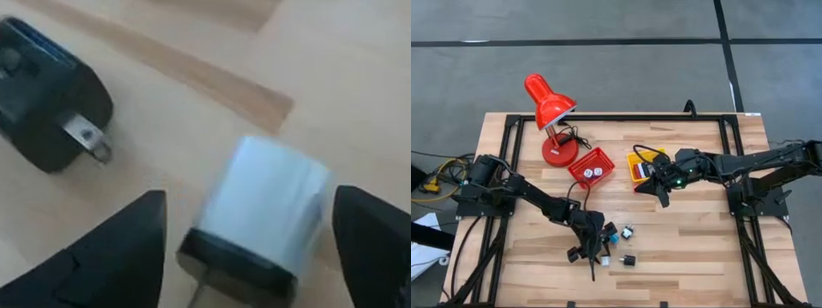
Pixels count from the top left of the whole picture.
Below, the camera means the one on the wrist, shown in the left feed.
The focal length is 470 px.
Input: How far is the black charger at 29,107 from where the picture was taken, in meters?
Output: 0.133m
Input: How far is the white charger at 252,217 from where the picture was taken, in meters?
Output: 0.108m
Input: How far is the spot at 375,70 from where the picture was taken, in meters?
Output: 0.157m
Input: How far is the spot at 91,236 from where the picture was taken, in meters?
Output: 0.080m
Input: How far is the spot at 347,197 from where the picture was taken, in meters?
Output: 0.099m
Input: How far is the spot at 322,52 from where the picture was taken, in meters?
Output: 0.163m
